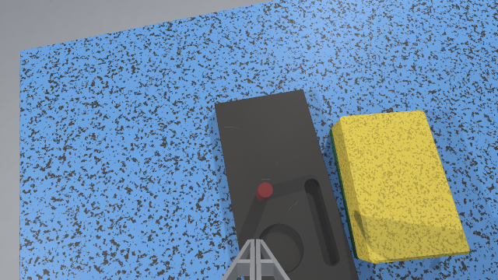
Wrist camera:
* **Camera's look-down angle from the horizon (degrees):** 71
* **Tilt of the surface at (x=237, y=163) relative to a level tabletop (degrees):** 0
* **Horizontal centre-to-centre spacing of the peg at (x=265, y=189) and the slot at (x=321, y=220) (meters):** 0.048
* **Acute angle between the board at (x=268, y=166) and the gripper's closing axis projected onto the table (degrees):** 79
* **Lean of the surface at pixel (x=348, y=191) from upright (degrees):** 1
